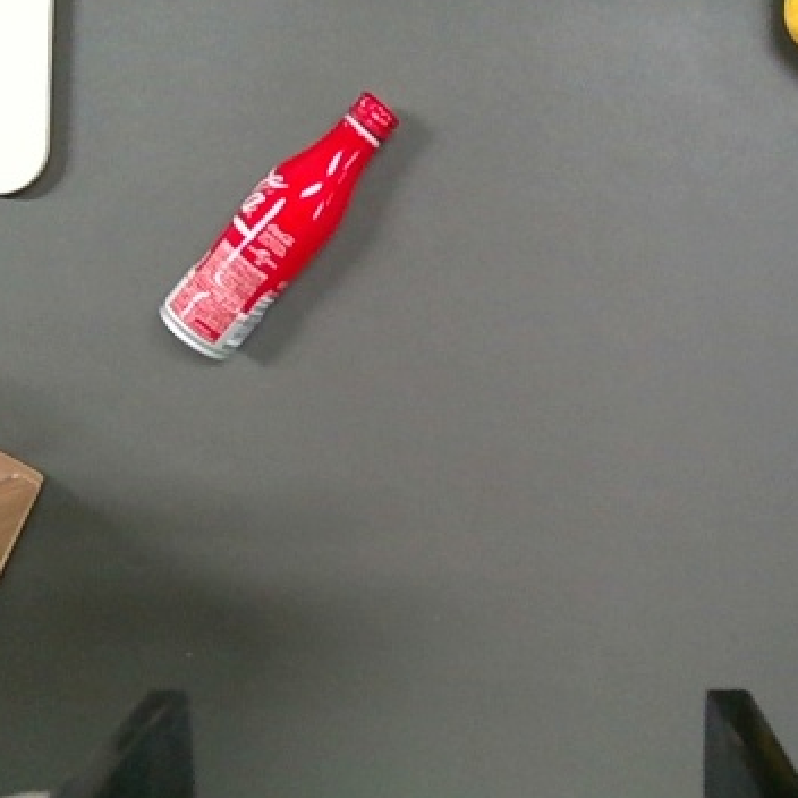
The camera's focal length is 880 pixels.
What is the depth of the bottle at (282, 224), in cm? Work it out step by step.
Physical size ≈ 18.7 cm
Edge pixels: (186, 344), (381, 102)
Apparent size = √((381 - 186)² + (344 - 102)²) = 311 px
Depth = focal length × physical size / apparent size = 880 × 18.7 / 311 = 52.9 cm
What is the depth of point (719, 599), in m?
0.61
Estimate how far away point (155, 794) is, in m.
0.13
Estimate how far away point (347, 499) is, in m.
0.60
